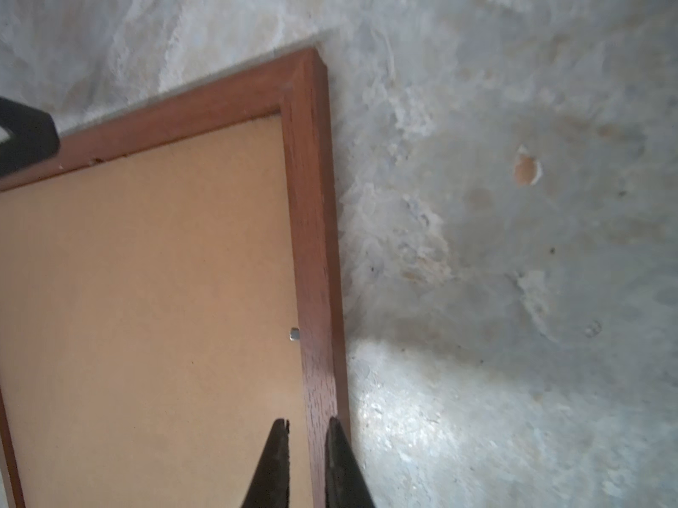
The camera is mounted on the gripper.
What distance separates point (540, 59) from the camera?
101 mm

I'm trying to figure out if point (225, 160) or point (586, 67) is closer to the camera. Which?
point (586, 67)

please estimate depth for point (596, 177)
99 mm

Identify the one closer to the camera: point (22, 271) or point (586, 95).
point (586, 95)

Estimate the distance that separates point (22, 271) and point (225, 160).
200 mm

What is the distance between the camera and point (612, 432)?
101 mm

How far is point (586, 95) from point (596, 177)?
23 mm

